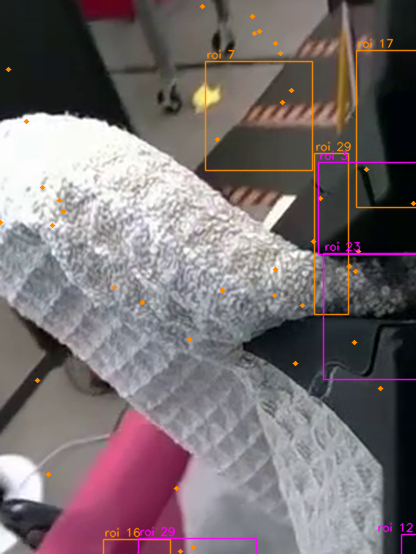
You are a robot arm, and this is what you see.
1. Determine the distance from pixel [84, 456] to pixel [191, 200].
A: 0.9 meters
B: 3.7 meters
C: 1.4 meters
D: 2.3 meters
C
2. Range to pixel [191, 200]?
0.1 meters
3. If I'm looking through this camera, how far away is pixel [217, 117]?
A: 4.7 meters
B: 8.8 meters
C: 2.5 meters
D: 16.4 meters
C
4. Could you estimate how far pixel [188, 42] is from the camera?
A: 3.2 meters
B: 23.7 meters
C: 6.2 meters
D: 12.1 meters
A
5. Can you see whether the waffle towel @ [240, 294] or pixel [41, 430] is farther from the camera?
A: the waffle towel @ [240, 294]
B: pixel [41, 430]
B
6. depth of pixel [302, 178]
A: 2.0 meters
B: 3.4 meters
A
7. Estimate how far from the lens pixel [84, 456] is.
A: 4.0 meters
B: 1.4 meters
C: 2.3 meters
B
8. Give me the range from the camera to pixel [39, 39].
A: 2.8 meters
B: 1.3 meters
B
